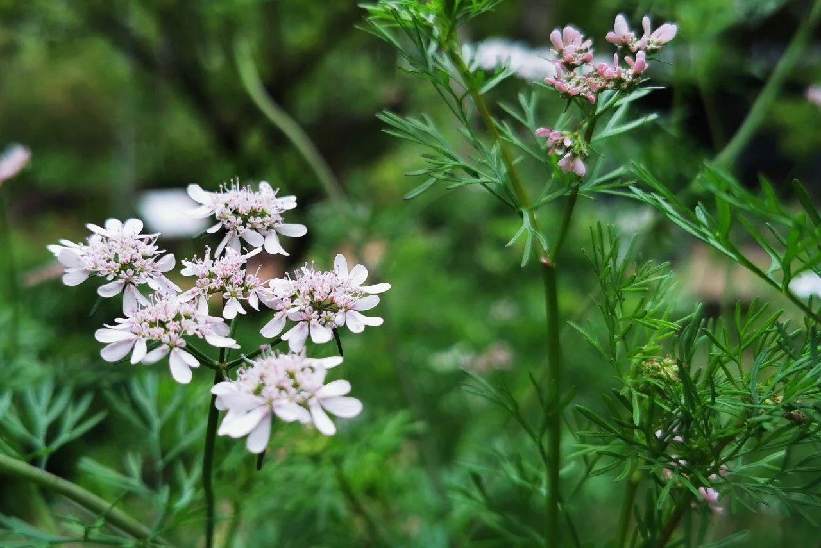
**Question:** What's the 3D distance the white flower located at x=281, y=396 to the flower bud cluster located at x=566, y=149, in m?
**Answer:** Somewhere around 0.047 m.

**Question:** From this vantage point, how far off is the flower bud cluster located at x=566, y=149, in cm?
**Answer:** The depth is 11.5 cm.

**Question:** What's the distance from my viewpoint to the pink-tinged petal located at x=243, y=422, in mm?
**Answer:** It's 100 mm away.

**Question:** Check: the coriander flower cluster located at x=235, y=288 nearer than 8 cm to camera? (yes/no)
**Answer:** no

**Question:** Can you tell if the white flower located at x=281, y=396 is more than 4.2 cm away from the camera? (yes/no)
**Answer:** yes

